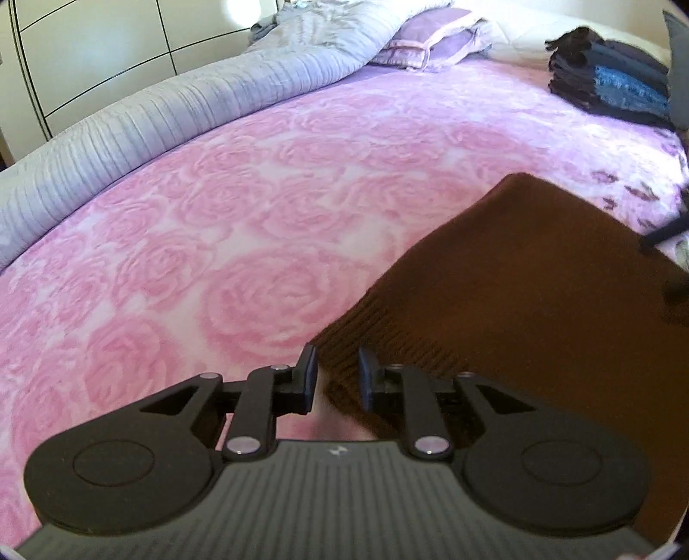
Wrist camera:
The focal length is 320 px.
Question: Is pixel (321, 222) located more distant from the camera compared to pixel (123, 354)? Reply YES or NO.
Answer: YES.

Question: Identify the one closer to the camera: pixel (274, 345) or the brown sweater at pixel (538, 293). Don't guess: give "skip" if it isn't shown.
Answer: The brown sweater at pixel (538, 293).

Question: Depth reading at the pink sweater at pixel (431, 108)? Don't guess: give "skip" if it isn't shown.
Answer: skip

